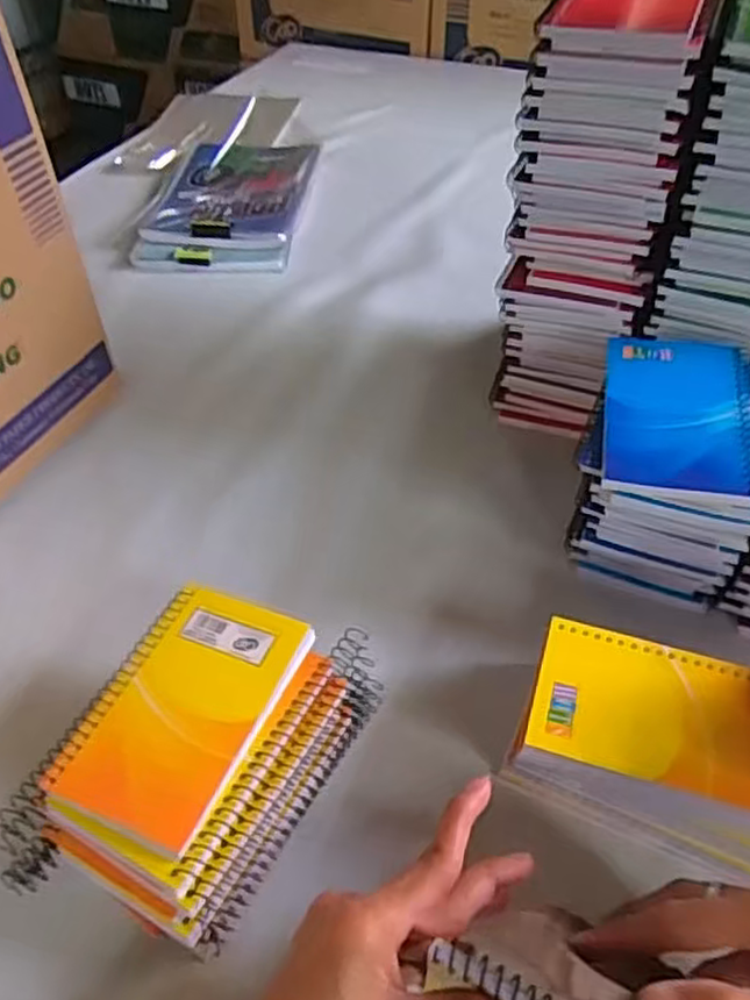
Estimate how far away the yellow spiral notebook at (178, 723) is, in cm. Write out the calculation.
Edges: (246, 601), (108, 827)
Real size ≈ 13.5 cm
Size in the image = sqrt((246 - 108)^2 + (827 - 601)^2) = 265 px
Focal length ≈ 790 px
Distance = focal length * real size / size in the image = 790 * 13.5 / 265 = 40.2 cm
